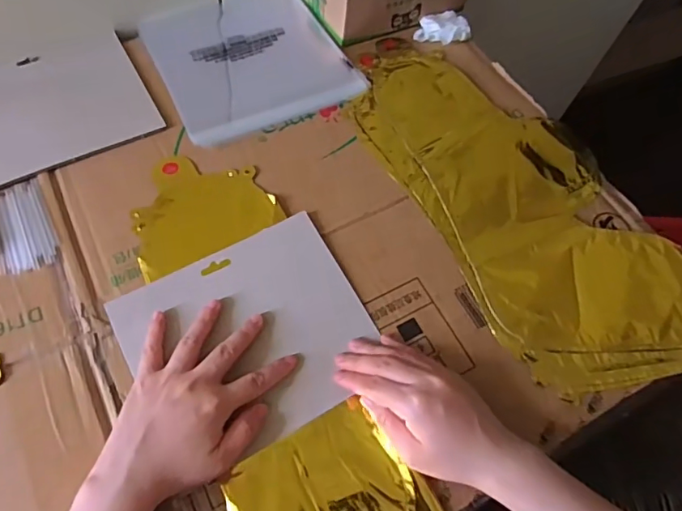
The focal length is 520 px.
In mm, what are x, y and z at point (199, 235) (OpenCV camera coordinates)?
(-129, -19, 470)

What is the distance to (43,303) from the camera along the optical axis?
42.9 cm

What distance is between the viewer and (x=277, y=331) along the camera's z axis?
443 millimetres

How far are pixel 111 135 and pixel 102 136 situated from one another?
10mm

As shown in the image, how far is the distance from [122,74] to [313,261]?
35.2 cm

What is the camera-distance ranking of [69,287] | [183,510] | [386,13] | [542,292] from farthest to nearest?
[386,13] > [542,292] > [69,287] > [183,510]

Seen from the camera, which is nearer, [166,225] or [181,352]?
[181,352]

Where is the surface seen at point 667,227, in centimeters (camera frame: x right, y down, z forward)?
(56.1, -5.1, 92.5)

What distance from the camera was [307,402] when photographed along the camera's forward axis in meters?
0.422

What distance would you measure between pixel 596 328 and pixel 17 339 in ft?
1.610

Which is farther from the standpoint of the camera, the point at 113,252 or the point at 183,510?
the point at 113,252

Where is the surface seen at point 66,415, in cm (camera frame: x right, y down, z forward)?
(-20.9, 12.1, 39.5)

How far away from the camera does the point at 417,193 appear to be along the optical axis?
0.517m

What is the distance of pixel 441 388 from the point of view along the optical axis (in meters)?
0.387

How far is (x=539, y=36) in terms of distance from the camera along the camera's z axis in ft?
4.143

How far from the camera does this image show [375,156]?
535 mm

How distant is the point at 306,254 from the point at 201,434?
0.174 metres

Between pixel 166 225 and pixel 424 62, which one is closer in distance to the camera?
pixel 166 225

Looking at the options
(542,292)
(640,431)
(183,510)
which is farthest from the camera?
(640,431)

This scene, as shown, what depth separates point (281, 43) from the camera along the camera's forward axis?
2.224 ft

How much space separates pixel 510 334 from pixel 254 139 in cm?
30.8

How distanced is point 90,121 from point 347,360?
0.410 meters

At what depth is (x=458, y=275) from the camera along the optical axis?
0.484 meters
